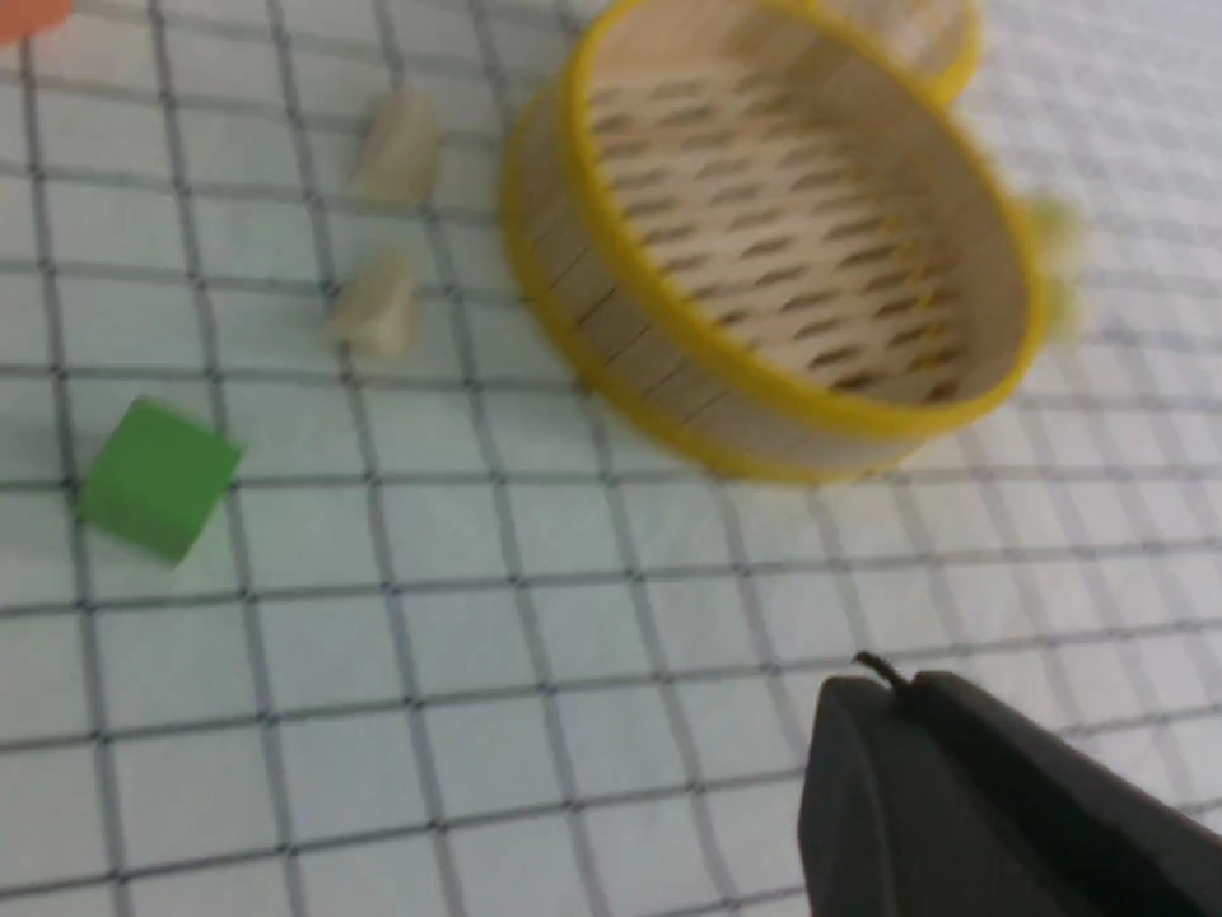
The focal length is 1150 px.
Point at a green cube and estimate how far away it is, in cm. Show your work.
Pixel: (162, 473)
Edge pixels: (101, 452), (214, 508)
Apparent span = √((214 − 101)² + (508 − 452)²) = 126 px
Physical span ≈ 3.5 cm
Depth = focal length × physical span ÷ apparent span = 1150 × 3.5 ÷ 126 = 31.9 cm
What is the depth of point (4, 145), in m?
0.389
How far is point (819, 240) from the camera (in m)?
0.506
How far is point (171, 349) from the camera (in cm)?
38.3
